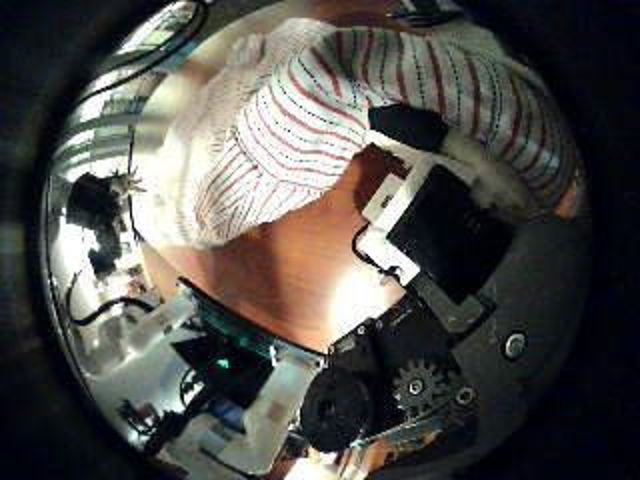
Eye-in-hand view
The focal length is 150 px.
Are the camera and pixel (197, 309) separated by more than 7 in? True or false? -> true
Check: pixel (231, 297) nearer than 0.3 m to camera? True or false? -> true
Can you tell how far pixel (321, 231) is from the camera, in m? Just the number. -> 0.15
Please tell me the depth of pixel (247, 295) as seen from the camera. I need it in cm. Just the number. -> 22
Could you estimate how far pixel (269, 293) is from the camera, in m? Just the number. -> 0.20
